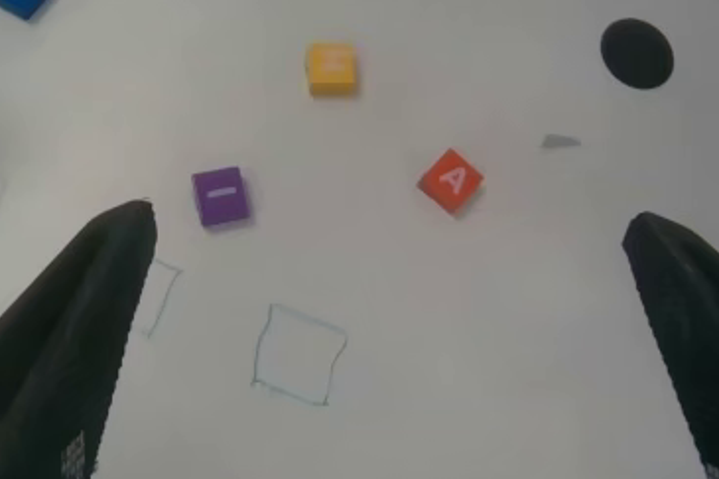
[request] To spot the purple block @ (219, 186) near the end of an edge-to-edge sweep of the photo, should the sweep begin at the right or left edge?
[reply] right
[request] If the yellow block @ (329, 58) is tapped gently on its left side as the camera sees it, so it shifts a bit, are the purple block @ (219, 186) and the yellow block @ (329, 58) closer together or further apart afterwards?
[reply] further apart
